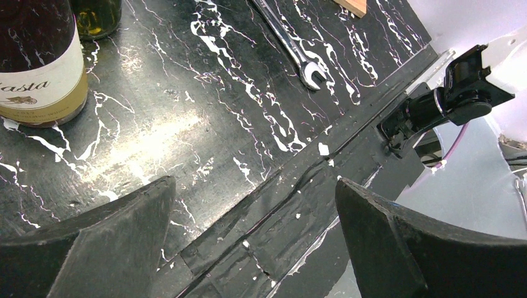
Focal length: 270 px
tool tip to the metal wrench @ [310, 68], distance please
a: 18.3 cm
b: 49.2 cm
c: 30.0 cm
c
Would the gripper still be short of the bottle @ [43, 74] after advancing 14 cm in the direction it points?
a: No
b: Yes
a
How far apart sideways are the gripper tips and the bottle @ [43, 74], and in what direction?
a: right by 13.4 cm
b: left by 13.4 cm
b
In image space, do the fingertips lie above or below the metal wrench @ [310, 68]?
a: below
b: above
a
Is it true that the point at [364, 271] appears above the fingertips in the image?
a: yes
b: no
b
